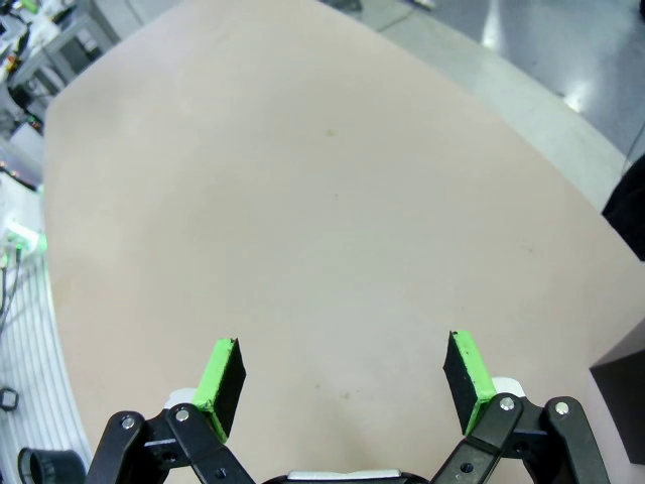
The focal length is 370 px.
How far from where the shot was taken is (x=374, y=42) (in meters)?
0.47

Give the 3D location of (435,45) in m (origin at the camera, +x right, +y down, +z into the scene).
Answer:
(0.626, -1.125, 1.743)

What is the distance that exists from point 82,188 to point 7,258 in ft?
1.23

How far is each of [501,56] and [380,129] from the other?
1.76 m

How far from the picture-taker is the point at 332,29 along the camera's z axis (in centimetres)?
50.4

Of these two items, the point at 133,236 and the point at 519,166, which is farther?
the point at 133,236

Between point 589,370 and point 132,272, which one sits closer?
point 589,370

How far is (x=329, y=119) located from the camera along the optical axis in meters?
0.42

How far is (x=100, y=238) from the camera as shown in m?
0.44

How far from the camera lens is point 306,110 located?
437mm

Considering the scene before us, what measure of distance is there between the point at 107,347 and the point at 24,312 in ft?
1.54

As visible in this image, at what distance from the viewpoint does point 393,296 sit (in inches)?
12.64

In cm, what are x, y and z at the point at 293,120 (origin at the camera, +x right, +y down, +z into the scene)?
(-3.5, -16.0, 43.5)

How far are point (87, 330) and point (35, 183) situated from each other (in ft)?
6.98

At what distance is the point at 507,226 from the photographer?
1.056 feet

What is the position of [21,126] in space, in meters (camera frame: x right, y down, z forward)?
(-1.795, -0.738, 1.568)

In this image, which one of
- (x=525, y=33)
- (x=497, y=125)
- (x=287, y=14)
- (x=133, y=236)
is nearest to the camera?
(x=497, y=125)

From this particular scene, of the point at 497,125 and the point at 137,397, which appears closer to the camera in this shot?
the point at 137,397

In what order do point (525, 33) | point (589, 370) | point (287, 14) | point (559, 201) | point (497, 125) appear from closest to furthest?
1. point (589, 370)
2. point (559, 201)
3. point (497, 125)
4. point (287, 14)
5. point (525, 33)

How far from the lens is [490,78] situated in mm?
1571

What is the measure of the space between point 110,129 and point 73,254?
0.23m

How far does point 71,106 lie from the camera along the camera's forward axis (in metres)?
0.63

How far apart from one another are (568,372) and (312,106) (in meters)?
0.41
